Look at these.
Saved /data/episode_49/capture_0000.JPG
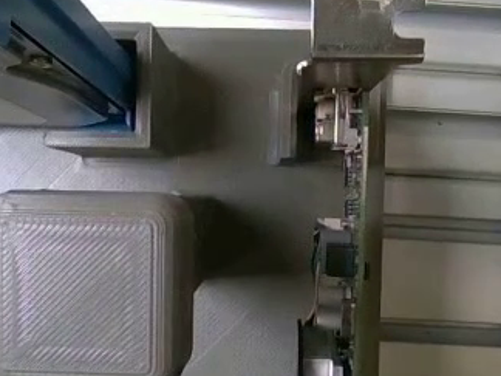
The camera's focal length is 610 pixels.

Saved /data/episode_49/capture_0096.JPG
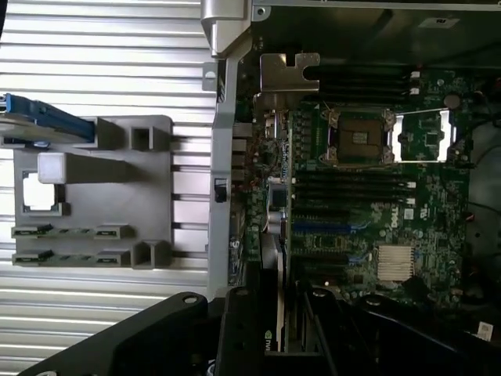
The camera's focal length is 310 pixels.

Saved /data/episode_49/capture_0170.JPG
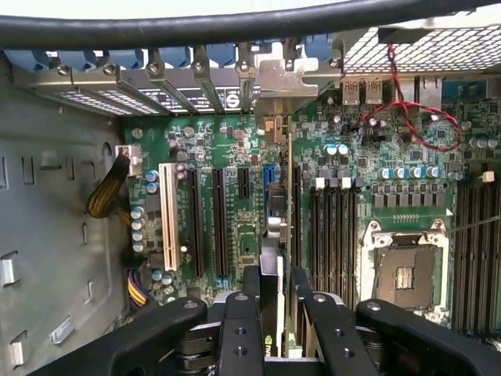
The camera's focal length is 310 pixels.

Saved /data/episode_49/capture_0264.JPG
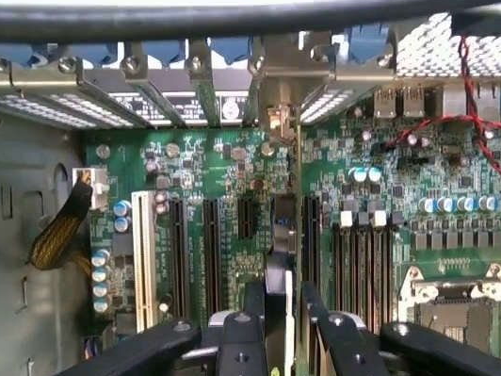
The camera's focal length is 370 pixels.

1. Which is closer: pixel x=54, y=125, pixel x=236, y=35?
pixel x=236, y=35
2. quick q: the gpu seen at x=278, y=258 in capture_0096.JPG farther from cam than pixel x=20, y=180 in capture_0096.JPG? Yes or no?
no
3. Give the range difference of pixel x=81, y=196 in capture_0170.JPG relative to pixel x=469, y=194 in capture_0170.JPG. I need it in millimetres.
-58 millimeters
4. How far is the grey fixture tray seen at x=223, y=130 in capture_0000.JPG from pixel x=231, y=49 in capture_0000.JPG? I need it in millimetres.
29 millimeters
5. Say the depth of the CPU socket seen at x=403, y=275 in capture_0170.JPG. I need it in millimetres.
263 millimeters
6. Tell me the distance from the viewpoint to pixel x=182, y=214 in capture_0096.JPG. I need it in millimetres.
422 millimeters
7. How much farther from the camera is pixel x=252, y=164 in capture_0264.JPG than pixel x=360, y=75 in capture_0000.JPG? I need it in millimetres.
108 millimeters
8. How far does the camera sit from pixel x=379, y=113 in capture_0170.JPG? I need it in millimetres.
248 millimeters
